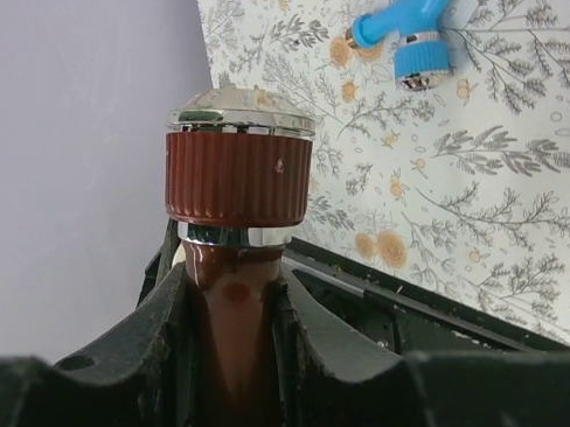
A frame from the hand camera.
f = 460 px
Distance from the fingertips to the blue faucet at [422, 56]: 10.1in.
